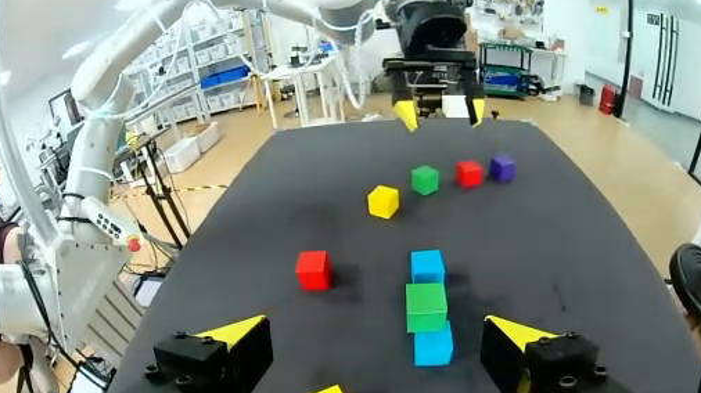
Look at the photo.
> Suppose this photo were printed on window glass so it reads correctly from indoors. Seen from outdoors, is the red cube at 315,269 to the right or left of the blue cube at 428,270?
right
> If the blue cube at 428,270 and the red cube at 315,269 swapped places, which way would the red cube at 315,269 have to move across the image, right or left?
right
